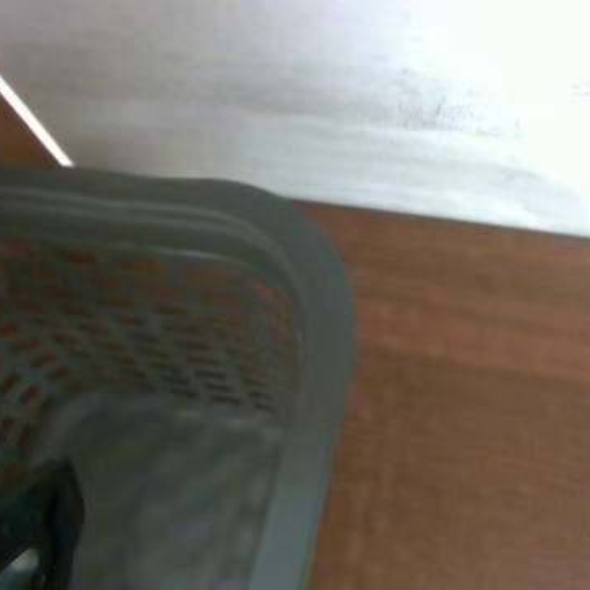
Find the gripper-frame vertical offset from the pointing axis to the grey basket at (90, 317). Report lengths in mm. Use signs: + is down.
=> +85
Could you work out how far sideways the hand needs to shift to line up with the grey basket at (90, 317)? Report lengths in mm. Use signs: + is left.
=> +159
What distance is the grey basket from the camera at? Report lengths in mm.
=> 331
